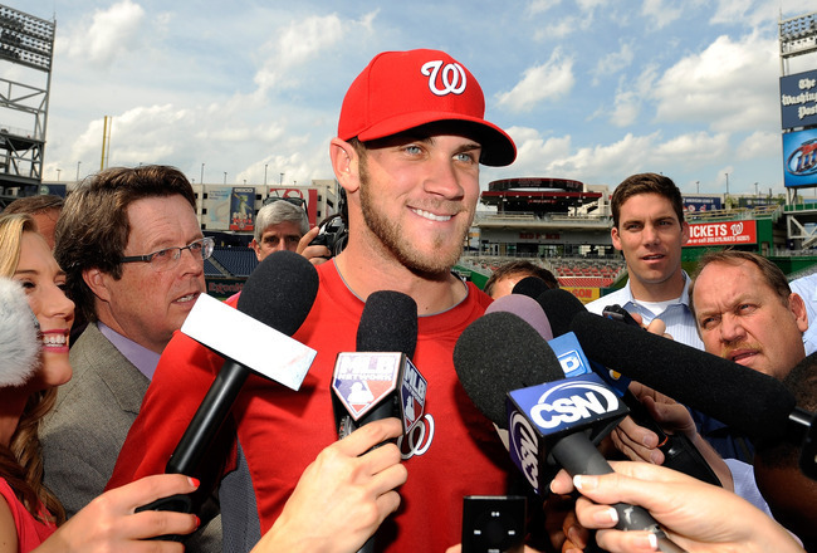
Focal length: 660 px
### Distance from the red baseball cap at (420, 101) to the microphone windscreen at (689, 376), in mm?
418 millimetres.

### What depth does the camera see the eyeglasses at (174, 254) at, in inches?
41.2 inches.

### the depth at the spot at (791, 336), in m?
1.045 metres.

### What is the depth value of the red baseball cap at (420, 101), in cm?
73.9 centimetres.

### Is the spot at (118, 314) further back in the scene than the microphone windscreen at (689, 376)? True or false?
True.

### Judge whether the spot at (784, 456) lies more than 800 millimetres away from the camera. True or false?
False.

